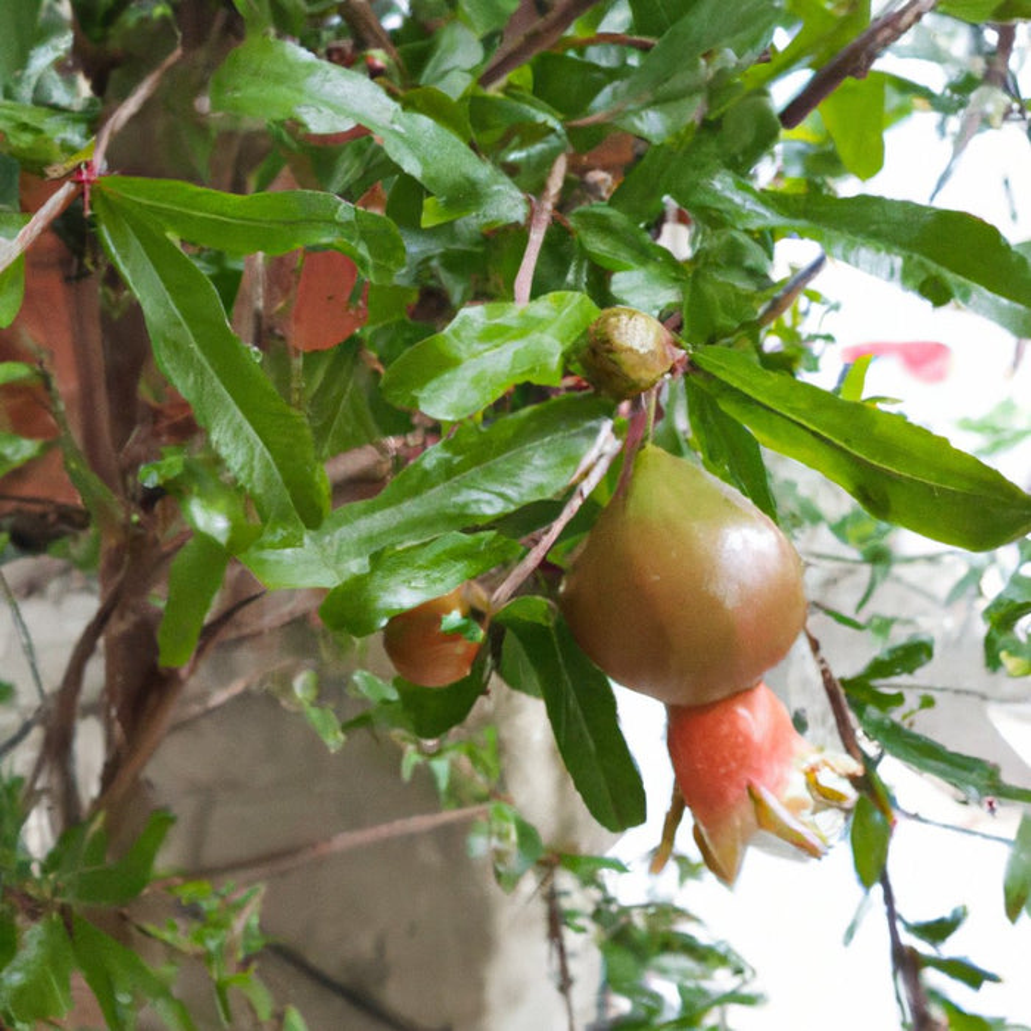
From the viewpoint of this shot, is the thorny branch @ (567, 513) under 6 in away? Write 1 for yes and 0 for no.

0

From the viewpoint of this shot, is the narrow lance-shaped leaf @ (447, 492) under 20 in away? Write 1 for yes and 0 for no.

1

From the viewpoint of this shot, is the unripe green pomegranate @ (684, 586) under 4 in away? Write 1 for yes and 0 for no.

0

From the viewpoint of this shot, is the spot at (606, 324) under 20 in away? Write 1 for yes and 0 for no.

1

From the viewpoint of this shot, is the spot at (173, 165) under 10 in away? Write 1 for yes and 0 for no.

0

